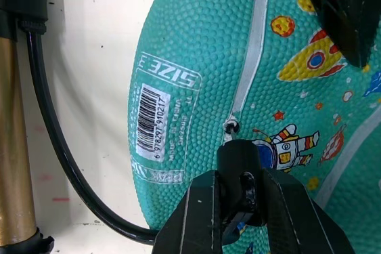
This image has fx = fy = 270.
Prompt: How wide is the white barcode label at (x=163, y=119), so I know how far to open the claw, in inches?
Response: 0.5 inches

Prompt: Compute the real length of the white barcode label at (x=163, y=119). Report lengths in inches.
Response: 1.2 inches

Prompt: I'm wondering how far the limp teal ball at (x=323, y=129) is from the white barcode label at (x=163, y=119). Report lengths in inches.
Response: 2.7 inches

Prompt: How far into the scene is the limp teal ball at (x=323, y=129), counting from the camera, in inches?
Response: 4.5 inches

